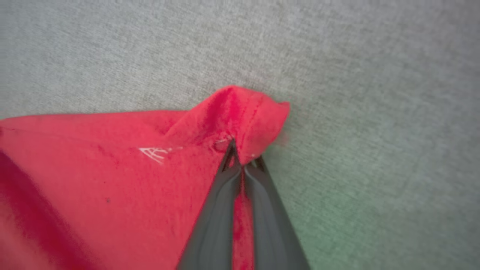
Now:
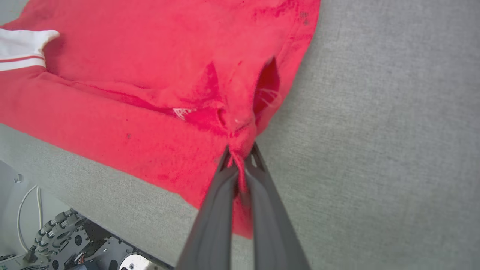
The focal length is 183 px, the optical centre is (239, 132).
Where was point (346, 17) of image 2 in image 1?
[429, 151]
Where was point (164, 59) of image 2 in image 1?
[94, 145]
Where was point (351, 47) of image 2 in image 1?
[416, 215]
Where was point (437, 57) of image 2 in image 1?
out of view
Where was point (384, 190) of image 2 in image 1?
out of view
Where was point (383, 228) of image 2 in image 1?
out of view
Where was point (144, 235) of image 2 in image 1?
out of view
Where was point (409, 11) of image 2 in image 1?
out of view
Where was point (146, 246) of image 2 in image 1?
out of view
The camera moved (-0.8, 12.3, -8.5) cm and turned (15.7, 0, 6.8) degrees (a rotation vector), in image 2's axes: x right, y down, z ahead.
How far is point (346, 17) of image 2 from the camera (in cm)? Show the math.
Match in image 1: (429, 151)
Lens distortion: too large to triangulate
Depth by eye ≈ 16.0 cm
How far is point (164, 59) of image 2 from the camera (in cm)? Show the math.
Match in image 1: (94, 145)
Lens distortion: small
Corrected for the turn = (94, 145) rotated by (-15.7, 0, -6.8) degrees = (89, 217)
Disparity in y = 217 − 59 = 158 px
Pixels from centre = 217 − 132 = 85 px
Depth = (focal length × move down − pixels from centre × move ahead) ÷ disparity = (183 × 12.3 − 85 × (-8.5)) ÷ 158 = (2250.9 − (-722.5)) ÷ 158 = 2973.4 ÷ 158 = 18.8 cm
